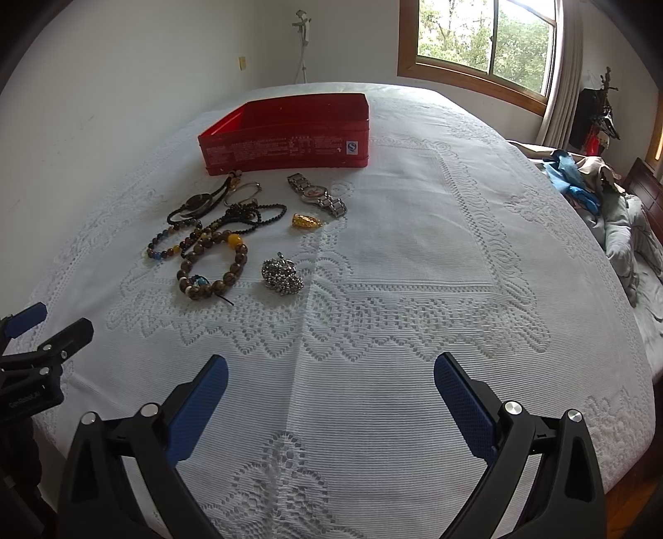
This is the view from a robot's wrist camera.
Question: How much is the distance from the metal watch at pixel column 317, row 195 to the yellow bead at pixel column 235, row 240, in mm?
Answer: Just about 102 millimeters.

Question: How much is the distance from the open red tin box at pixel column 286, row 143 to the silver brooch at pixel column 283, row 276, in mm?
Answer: Just about 206 millimeters.

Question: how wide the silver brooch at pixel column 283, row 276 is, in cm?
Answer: Maybe 2.6 centimeters.

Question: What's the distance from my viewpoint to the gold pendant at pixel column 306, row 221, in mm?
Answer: Maybe 238 millimeters.

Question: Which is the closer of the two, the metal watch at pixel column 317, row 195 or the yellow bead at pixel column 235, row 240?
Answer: The yellow bead is the nearer one.

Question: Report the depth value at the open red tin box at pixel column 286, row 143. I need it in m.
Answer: About 0.295 meters from the camera.

